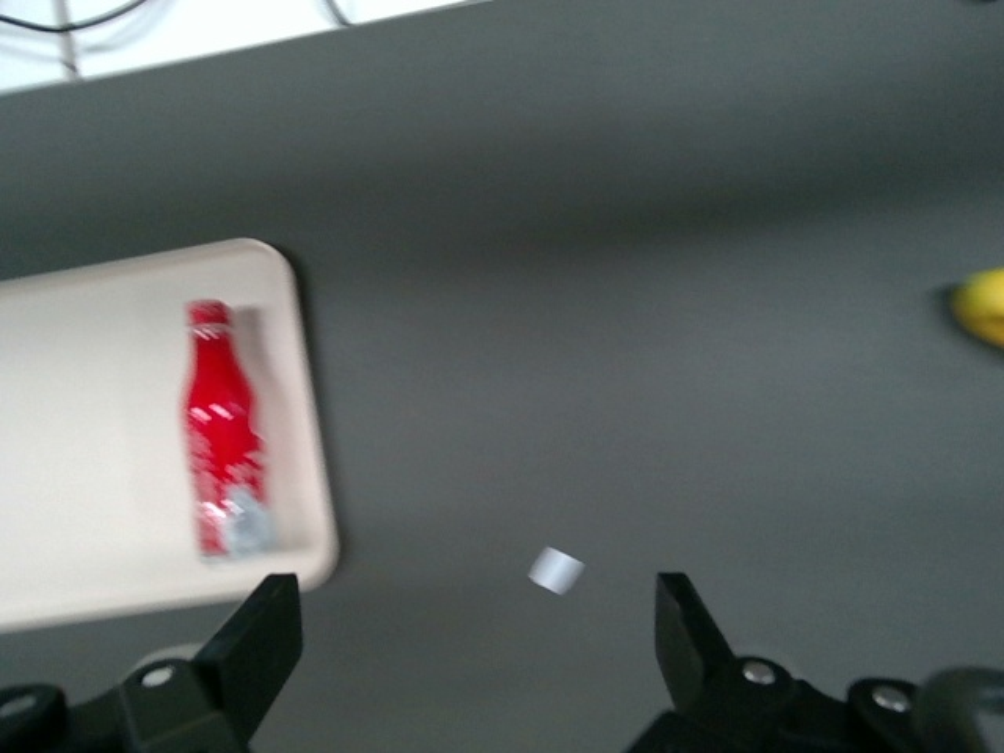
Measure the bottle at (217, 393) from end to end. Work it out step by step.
Physical size: about 19.5 cm
Opposite edges: (206, 300), (238, 557)
Size in pixels = sqrt((238 - 206)^2 + (557 - 300)^2) = 259 px
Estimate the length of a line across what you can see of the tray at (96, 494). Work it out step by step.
Physical size: about 27.5 cm
Opposite edges: (125, 262), (172, 606)
Size in pixels = sqrt((172 - 125)^2 + (606 - 262)^2) = 347 px
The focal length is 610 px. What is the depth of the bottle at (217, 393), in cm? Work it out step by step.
Distance = focal length * physical size / size in pixels = 610 * 19.5 / 259 = 45.9 cm
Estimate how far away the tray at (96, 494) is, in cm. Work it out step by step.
Distance = focal length * physical size / size in pixels = 610 * 27.5 / 347 = 48.3 cm
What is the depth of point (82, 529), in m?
0.476
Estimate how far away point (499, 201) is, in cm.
45.9
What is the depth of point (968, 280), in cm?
43.2
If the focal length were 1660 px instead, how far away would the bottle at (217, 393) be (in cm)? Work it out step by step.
Distance = focal length * physical size / size in pixels = 1660 * 19.5 / 259 = 125.0 cm
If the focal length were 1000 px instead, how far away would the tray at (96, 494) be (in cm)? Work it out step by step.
Distance = focal length * physical size / size in pixels = 1000 * 27.5 / 347 = 79.3 cm
